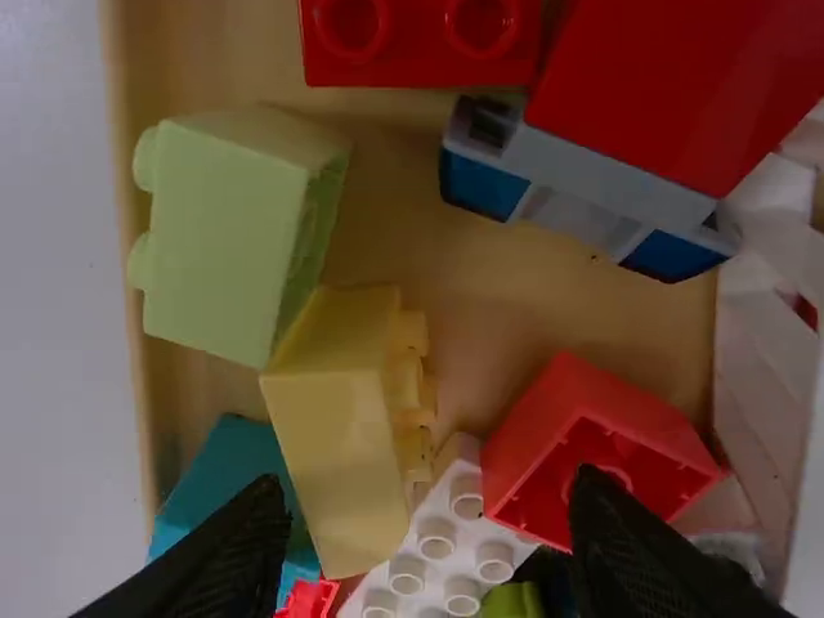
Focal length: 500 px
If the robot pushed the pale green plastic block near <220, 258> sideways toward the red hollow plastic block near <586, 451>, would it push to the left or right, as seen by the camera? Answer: Right.
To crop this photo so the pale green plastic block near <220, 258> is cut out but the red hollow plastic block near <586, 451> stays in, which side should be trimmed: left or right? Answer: Left.
